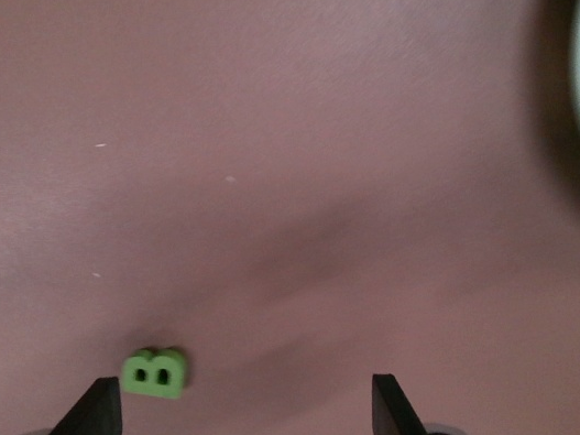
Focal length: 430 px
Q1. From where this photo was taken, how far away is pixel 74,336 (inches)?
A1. Roughly 8.8 in.

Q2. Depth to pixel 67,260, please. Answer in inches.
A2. Roughly 8.4 in.

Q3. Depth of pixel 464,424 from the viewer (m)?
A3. Roughly 0.236 m.

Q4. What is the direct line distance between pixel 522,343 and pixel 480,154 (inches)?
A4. Roughly 4.1 in.

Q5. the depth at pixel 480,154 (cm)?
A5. Roughly 20.5 cm.

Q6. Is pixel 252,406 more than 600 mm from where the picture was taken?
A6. No.

